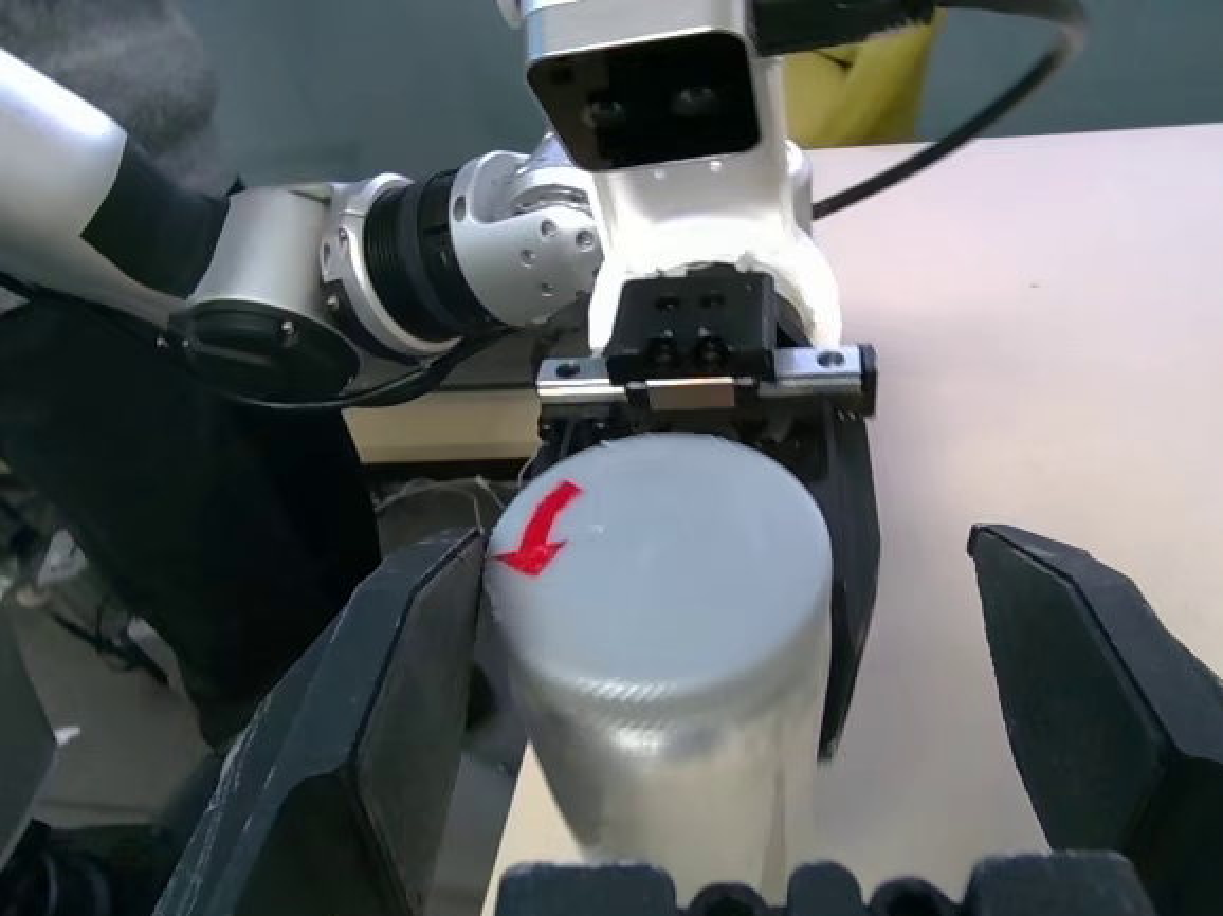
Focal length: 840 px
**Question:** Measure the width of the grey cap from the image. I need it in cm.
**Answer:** 4.9 cm

